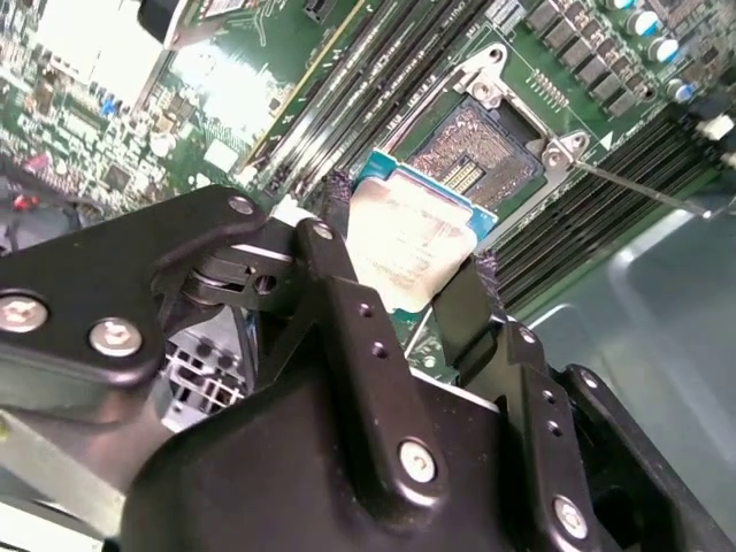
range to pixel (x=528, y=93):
0.20 metres
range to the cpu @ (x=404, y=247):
0.15 metres
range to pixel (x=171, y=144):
0.22 metres
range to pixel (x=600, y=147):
0.21 metres
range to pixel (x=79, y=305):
0.06 metres
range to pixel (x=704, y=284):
0.19 metres
